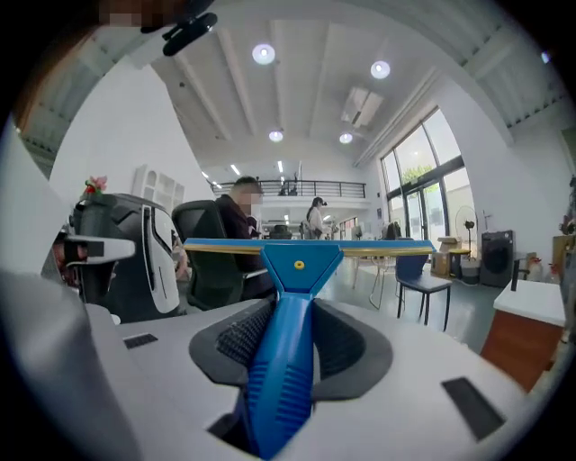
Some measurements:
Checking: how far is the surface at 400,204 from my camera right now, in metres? 4.423
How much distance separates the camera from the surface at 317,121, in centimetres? 464.8
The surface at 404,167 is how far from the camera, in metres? 3.950
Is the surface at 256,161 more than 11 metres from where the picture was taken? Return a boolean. false
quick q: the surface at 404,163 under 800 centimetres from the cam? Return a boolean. true
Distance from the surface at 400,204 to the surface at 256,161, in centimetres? 651.0
